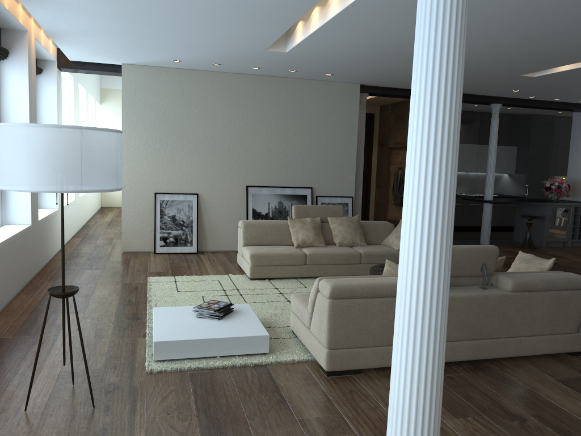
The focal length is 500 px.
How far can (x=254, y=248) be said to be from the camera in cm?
681

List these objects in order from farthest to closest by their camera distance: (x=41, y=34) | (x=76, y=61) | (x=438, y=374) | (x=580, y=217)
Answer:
1. (x=580, y=217)
2. (x=76, y=61)
3. (x=41, y=34)
4. (x=438, y=374)

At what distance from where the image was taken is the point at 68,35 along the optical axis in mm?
6126

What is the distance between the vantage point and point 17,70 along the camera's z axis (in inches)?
237

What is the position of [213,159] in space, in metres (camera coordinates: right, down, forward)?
(-1.29, -0.98, 8.41)

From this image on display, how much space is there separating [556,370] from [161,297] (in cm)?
392

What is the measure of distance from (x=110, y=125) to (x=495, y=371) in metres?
13.5

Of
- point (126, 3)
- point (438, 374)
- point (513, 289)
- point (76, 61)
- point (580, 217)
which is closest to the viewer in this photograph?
point (438, 374)

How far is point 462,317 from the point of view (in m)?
3.96

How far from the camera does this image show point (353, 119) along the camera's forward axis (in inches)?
354

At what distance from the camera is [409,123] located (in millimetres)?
1658

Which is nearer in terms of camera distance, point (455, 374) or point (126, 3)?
point (455, 374)

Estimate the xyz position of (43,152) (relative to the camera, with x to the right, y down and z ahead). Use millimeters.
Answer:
(-1331, -353, 2709)

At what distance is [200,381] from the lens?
3.57 meters

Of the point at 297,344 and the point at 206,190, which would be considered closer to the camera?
the point at 297,344

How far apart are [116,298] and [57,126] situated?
325 cm

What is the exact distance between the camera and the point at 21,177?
2726mm

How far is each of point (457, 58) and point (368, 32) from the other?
4162mm

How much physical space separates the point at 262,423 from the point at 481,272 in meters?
2.26

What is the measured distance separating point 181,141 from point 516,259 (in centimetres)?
539

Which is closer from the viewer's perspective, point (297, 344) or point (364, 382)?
point (364, 382)

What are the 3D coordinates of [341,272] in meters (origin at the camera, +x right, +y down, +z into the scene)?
(0.70, 0.74, 6.87)

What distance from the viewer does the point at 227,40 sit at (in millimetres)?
6045
